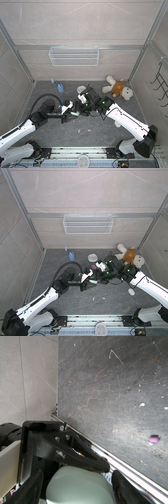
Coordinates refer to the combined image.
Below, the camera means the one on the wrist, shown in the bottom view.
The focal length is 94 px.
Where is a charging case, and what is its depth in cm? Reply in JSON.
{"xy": [76, 484], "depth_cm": 8.0}
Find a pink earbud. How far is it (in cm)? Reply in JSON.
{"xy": [154, 439], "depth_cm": 25.1}
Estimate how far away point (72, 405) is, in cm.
51.6
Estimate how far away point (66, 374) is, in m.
0.512
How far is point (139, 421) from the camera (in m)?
0.282
